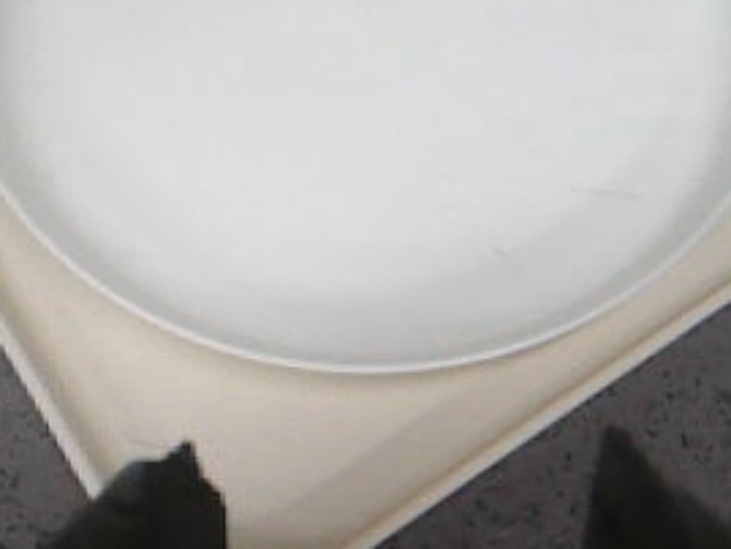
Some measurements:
What depth would a depth sensor at the camera report for the point at (226, 476), in centimeters? Reply in plain English.
=> Along the camera's viewing axis, the point at (226, 476) is 26.9 cm out.
need distance the point at (498, 289) to the point at (433, 531)
In centimeters, please. Reply in plain English.
=> The segment joining the point at (498, 289) and the point at (433, 531) has a length of 5.2 cm.
what depth is the point at (457, 186) at
In centimeters, please. Reply in plain English.
=> The z-distance from the camera to the point at (457, 186) is 29.1 cm.
Where along the depth axis is the point at (433, 531), counting from the camera, in centimeters? Reply in plain English.
=> The range from the camera to the point at (433, 531) is 26.5 cm.
Let me check the distance from the point at (199, 17) to the point at (327, 438). In centimeters, please. Reply in plain English.
=> The distance of the point at (199, 17) from the point at (327, 438) is about 10.4 cm.
Can you estimate how far the point at (226, 476) is from the point at (457, 186), in centimeters? Reply in plain English.
=> Measured point to point, the point at (457, 186) and the point at (226, 476) are 8.0 cm apart.
